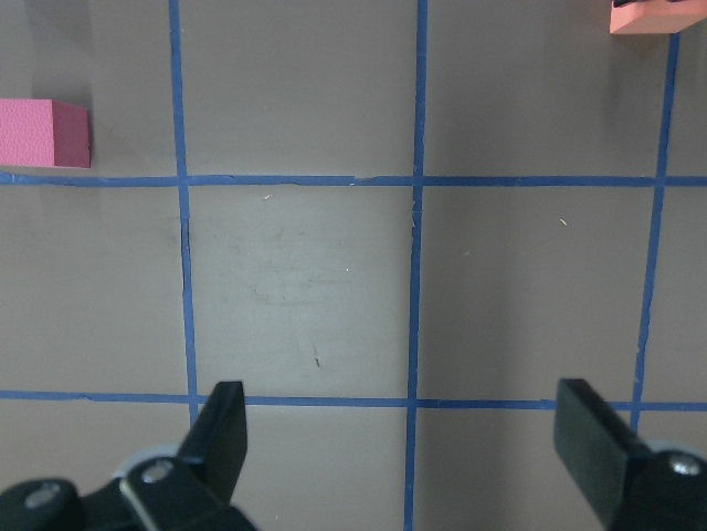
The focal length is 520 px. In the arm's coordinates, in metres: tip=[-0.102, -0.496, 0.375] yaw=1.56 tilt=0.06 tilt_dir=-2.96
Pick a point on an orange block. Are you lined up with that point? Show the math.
Orange block: pixel (632, 21)
Spot straight below the gripper: (386, 246)
Error right in the image ≈ 0.218 m
Error up in the image ≈ 0.201 m
Image right, in the arm's axes = (cos(yaw), sin(yaw)) = (cos(1.56), sin(1.56)) = (0.011, 1.000)
Image up, in the arm's axes = (-sin(yaw), cos(yaw)) = (-1.000, 0.011)
Move = error right × image right + error up × image up = 0.218 × (0.011, 1.000) + 0.201 × (-1.000, 0.011) = (-0.199, 0.220) m
Goal = tip + move = (-0.102, -0.496) + (-0.199, 0.220) = (-0.301, -0.276) m
Length of the move = √((-0.199)² + 0.220²) = 0.297 m
Lined up (within 0.02 m)? 0.297 ≥ 0.02, so no
